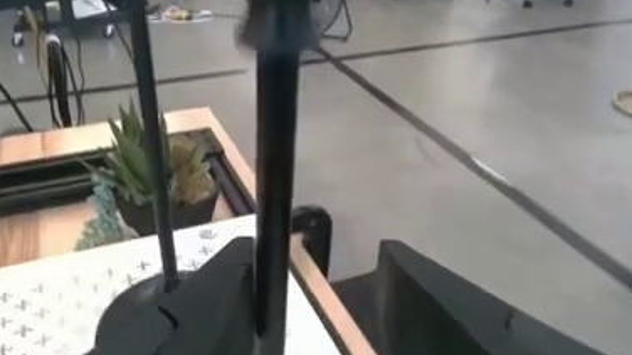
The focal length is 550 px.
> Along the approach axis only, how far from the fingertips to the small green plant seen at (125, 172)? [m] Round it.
0.34 metres
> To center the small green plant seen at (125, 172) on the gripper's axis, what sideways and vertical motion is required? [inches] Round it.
left: 5 inches, then down: 4 inches
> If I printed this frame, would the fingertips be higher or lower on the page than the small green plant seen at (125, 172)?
lower
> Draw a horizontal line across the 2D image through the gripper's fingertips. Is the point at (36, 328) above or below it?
below
